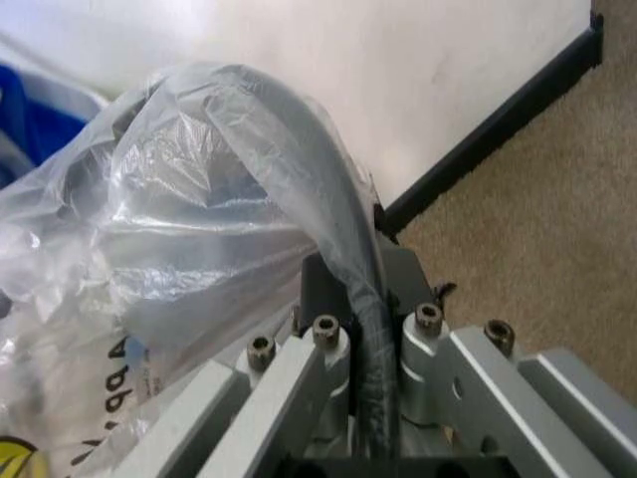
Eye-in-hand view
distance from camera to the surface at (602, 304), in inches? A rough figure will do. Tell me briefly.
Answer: The surface at (602, 304) sits 14 inches from the camera.
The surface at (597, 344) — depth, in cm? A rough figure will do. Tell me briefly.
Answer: Relative to the camera, the surface at (597, 344) sits at a depth of 34 centimetres.
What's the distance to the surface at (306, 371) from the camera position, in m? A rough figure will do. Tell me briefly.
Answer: From the viewpoint of this photo, the surface at (306, 371) is 0.07 metres away.
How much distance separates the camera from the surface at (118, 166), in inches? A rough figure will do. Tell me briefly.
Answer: The range from the camera to the surface at (118, 166) is 6 inches.
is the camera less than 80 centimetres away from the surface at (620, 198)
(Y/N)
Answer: Y.
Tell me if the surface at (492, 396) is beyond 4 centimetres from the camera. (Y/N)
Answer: Y.
